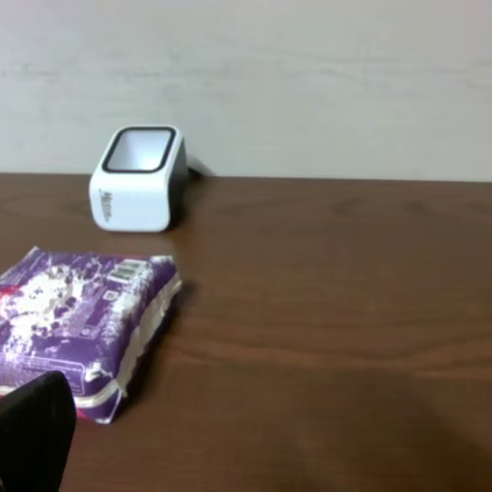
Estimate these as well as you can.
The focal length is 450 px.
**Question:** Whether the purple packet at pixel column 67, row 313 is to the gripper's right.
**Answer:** no

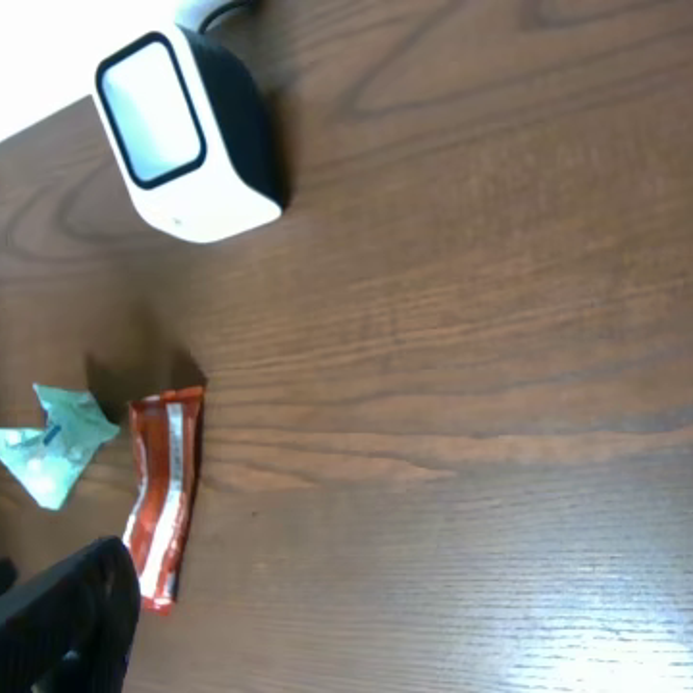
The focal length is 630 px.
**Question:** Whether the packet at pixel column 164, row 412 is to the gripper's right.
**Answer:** no

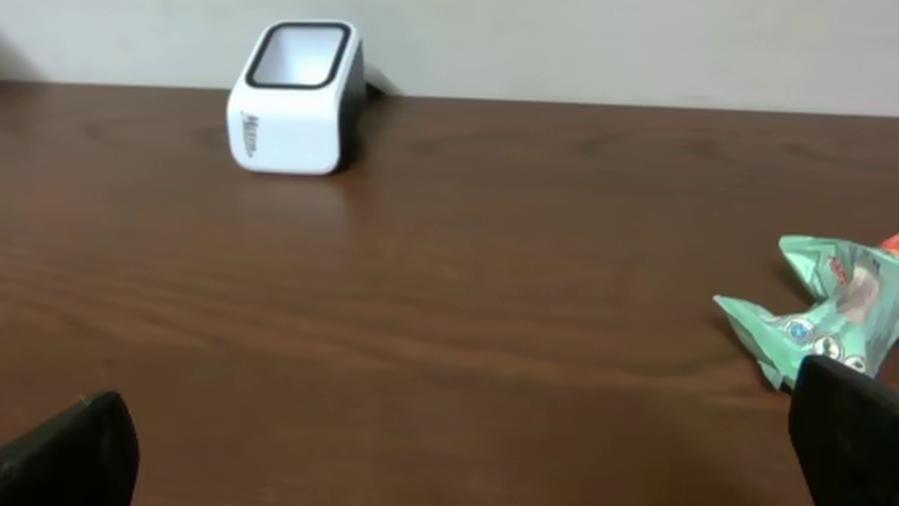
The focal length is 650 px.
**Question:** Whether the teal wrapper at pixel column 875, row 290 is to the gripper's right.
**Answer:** yes

